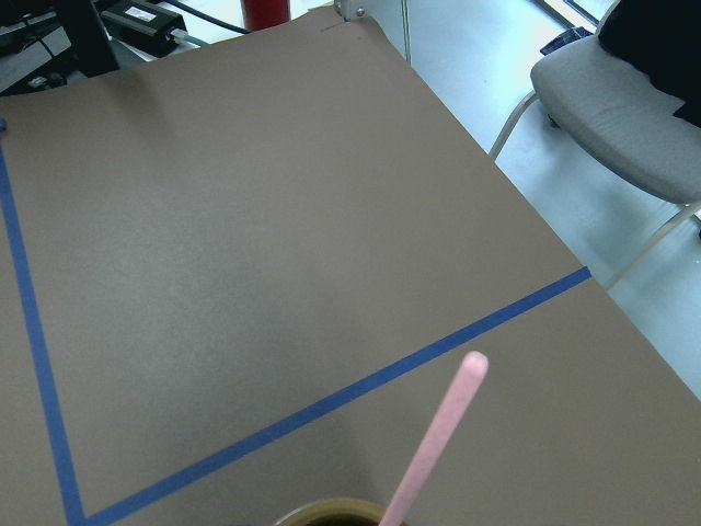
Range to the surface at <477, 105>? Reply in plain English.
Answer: The camera is separated from the surface at <477, 105> by 176.8 centimetres.
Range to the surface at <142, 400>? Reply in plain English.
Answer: The camera is separated from the surface at <142, 400> by 34.5 centimetres.
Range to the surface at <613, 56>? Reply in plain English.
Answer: The camera is separated from the surface at <613, 56> by 120.9 centimetres.
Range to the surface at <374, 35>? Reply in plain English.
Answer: The camera is separated from the surface at <374, 35> by 55.5 centimetres.
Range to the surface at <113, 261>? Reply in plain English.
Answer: The camera is separated from the surface at <113, 261> by 40.0 centimetres.
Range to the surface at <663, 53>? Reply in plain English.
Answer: The camera is separated from the surface at <663, 53> by 113.1 centimetres.
